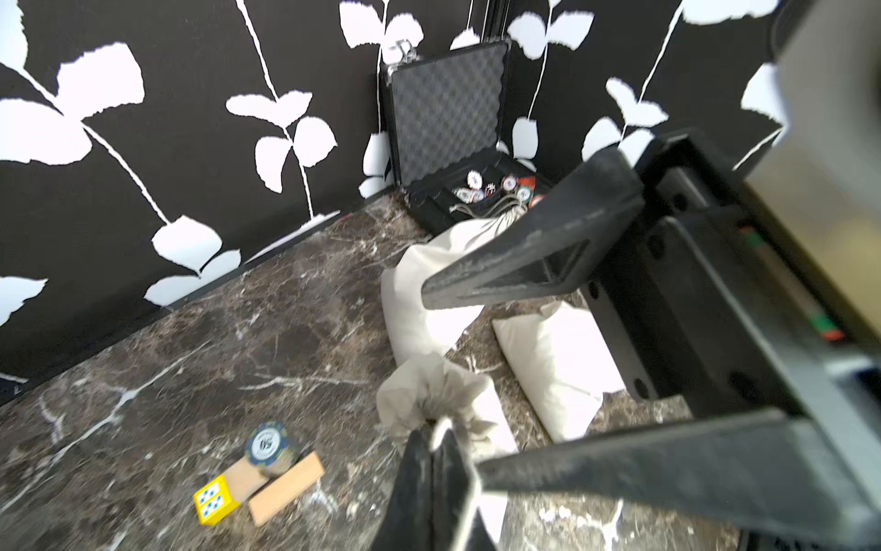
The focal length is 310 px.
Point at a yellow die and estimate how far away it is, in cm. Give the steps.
Position in the image: (215, 503)
Endpoints: (203, 487), (223, 517)
Apparent size = √((223 − 203)² + (517 − 487)²) = 36 px
Actual size ≈ 3.6 cm
Depth = focal length × actual size / apparent size = 310 × 3.6 / 36 = 31.0 cm
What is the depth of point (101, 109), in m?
0.323
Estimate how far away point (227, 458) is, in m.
0.361
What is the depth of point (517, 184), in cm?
69.8
